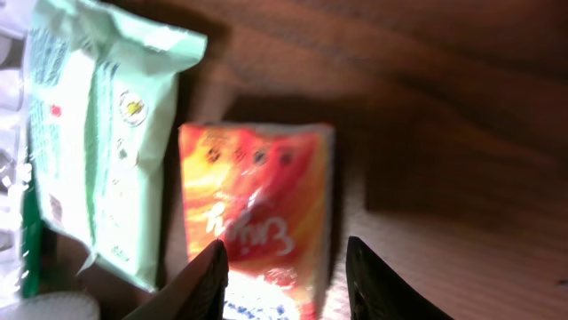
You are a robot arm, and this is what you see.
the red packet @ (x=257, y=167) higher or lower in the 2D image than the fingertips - Higher.
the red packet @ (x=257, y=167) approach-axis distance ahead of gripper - 1.0 centimetres.
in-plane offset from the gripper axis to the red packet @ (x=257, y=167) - Left: 0.7 centimetres, up: 3.1 centimetres.
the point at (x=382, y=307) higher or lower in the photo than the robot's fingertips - Lower.
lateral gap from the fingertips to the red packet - Left: 0.7 centimetres.
